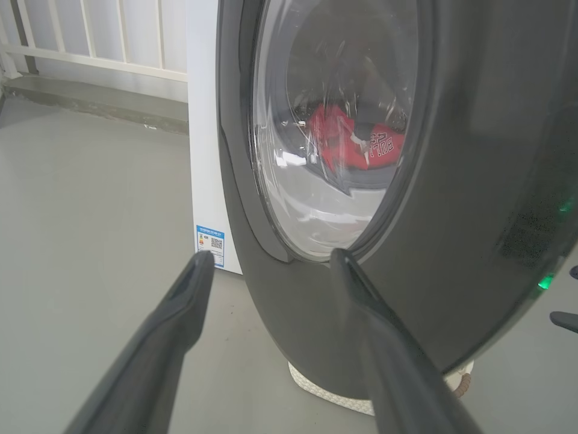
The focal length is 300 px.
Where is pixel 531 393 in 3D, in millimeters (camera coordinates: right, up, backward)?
(503, -366, -594)

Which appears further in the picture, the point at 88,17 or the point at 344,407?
the point at 88,17

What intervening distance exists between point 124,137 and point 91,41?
0.51 meters

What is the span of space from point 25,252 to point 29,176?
1.438 feet

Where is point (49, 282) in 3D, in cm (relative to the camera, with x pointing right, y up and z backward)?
(-54.6, -14.8, -61.8)

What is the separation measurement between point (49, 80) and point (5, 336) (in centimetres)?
162.3

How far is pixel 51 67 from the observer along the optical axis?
151.2cm

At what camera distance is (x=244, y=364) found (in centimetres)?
54.8

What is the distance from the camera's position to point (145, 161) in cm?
116.4

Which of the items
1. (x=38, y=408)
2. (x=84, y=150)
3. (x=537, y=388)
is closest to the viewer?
(x=38, y=408)

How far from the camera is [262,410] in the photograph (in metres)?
0.48

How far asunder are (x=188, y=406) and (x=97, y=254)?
0.46 meters

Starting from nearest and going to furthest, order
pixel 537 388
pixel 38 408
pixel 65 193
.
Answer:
1. pixel 38 408
2. pixel 537 388
3. pixel 65 193

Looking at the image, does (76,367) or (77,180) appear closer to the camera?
(76,367)

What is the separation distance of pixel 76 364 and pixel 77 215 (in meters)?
0.50

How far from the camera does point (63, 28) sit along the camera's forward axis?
1.35m

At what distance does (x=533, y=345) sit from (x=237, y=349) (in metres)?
0.71

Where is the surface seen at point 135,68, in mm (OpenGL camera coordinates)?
(-736, 712, -1379)

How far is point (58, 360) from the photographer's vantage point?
19.11 inches

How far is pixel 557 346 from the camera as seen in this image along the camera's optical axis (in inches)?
27.95

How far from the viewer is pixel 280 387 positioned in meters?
0.52

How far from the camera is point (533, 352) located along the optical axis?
2.244ft
